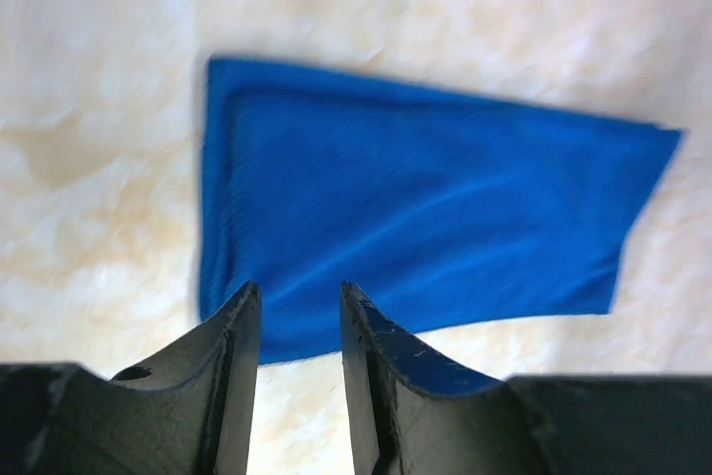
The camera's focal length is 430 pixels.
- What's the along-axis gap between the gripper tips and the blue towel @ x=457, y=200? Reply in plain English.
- 4.1 inches along the approach axis.
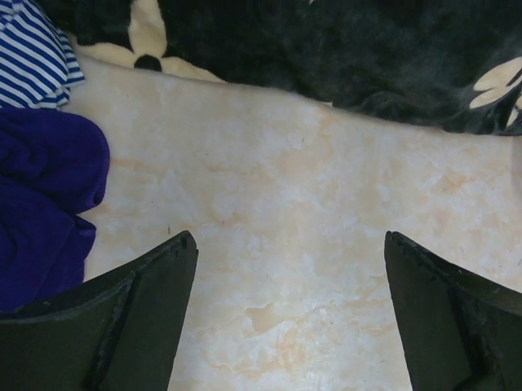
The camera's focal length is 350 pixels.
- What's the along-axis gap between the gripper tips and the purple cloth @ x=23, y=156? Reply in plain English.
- 5.6 inches along the approach axis.
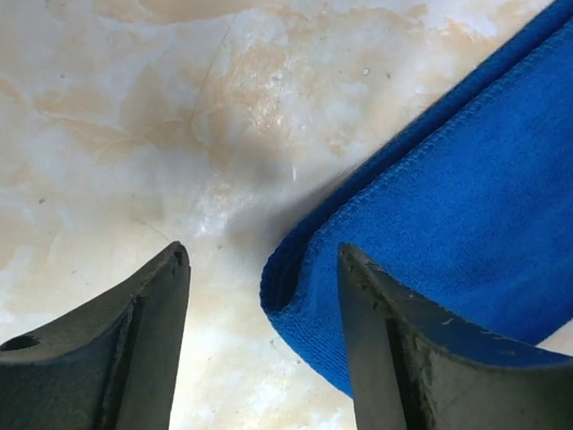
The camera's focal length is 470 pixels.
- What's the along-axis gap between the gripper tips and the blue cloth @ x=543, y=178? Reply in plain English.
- 2.1 inches along the approach axis.
